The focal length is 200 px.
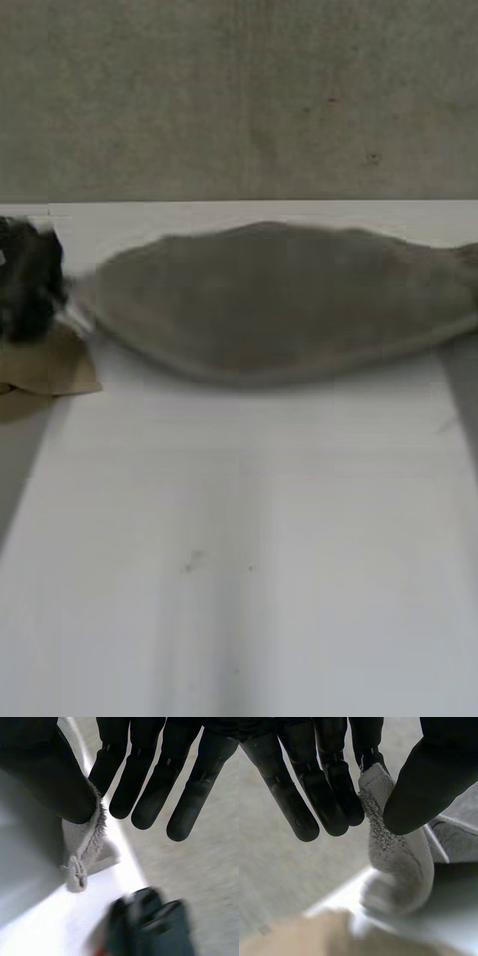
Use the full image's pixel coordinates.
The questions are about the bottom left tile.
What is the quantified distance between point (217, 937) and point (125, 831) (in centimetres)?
43.6

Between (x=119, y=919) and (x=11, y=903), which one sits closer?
(x=11, y=903)

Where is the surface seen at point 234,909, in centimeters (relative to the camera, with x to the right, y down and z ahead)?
(33.7, 21.3, 57.5)

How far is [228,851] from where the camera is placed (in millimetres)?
556

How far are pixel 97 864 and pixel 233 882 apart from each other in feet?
1.338

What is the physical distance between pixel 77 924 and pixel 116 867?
0.742ft

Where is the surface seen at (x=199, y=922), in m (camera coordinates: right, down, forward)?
(0.251, 0.270, 0.613)

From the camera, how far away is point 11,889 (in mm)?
224

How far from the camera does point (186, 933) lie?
341mm

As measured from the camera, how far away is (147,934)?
245 millimetres

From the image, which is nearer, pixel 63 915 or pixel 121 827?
pixel 63 915

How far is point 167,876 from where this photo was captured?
0.621 meters

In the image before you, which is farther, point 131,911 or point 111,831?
point 111,831

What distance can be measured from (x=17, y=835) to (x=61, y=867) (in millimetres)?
87

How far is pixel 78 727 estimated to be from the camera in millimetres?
630

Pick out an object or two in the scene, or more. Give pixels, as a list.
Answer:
- towel (82,852)

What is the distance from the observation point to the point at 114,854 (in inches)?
21.10

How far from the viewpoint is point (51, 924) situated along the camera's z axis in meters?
0.255
